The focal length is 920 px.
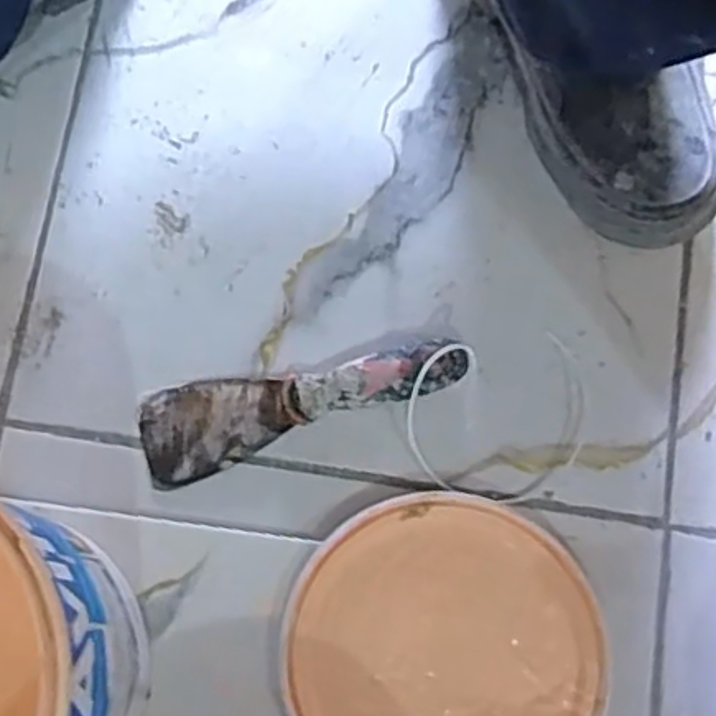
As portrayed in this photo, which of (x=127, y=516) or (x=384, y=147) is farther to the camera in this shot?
(x=384, y=147)

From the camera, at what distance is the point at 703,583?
1.763 feet

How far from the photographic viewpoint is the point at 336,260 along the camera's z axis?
583 mm

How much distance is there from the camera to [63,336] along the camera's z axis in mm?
562

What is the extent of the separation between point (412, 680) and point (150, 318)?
0.871 feet

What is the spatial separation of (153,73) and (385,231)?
18.9 cm

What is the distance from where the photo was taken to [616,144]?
55.6 cm

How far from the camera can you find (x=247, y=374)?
559 millimetres

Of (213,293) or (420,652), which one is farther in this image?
(213,293)

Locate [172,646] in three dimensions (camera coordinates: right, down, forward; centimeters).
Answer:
(-10.6, 16.3, 50.9)

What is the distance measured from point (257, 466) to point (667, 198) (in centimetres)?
28.5

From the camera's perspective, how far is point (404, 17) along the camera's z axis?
2.089 ft

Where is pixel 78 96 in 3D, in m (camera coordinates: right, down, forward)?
(-0.186, -0.173, 0.610)

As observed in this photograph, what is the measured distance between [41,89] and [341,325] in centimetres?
25.8

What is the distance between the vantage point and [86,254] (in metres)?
0.577

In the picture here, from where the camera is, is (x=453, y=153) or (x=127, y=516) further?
(x=453, y=153)

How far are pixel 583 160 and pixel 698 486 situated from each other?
204 mm

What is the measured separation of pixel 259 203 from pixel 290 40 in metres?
0.117

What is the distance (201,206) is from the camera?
23.27 inches

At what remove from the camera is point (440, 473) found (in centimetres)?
55.2

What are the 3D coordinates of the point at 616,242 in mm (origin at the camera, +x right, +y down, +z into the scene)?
(161, -72, 596)
